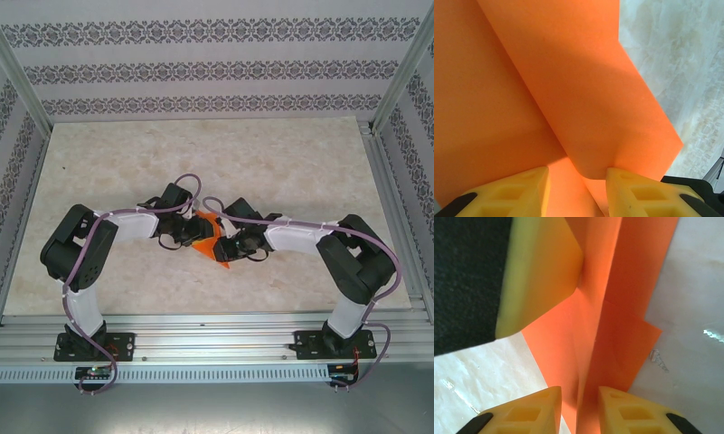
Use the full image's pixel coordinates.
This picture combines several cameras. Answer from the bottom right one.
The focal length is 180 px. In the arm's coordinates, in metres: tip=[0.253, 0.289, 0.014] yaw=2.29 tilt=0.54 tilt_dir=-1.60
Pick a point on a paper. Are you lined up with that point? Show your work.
Paper: pixel (615, 343)
Spot straight below the gripper: (581, 393)
Offset right in the picture ≈ 0.018 m
Offset up in the picture ≈ 0.028 m
Picture right, in the arm's axes = (cos(yaw), sin(yaw)) = (cos(2.29), sin(2.29)) = (-0.659, 0.752)
Picture up, in the arm's axes = (-sin(yaw), cos(yaw)) = (-0.752, -0.659)
Move = offset right × picture right + offset up × picture up = 0.018 × (-0.659, 0.752) + 0.028 × (-0.752, -0.659) = (-0.033, -0.005) m
Goal = tip + move = (0.253, 0.289) + (-0.033, -0.005) = (0.220, 0.284) m
Length of the move = √((-0.033)² + (-0.005)²) = 0.033 m
Lined up (within 0.02 m)? 0.033 ≥ 0.02, so no
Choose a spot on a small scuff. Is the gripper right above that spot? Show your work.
Small scuff: pixel (657, 356)
Spot straight below the gripper: (581, 393)
Offset right in the picture ≈ 0.036 m
Offset up in the picture ≈ 0.023 m
Picture right, in the arm's axes = (cos(yaw), sin(yaw)) = (cos(2.29), sin(2.29)) = (-0.659, 0.752)
Picture up, in the arm's axes = (-sin(yaw), cos(yaw)) = (-0.752, -0.659)
Move = offset right × picture right + offset up × picture up = 0.036 × (-0.659, 0.752) + 0.023 × (-0.752, -0.659) = (-0.041, 0.012) m
Goal = tip + move = (0.253, 0.289) + (-0.041, 0.012) = (0.212, 0.301) m
Length of the move = √((-0.041)² + 0.012²) = 0.043 m
Lined up (within 0.02 m)? 0.043 ≥ 0.02, so no
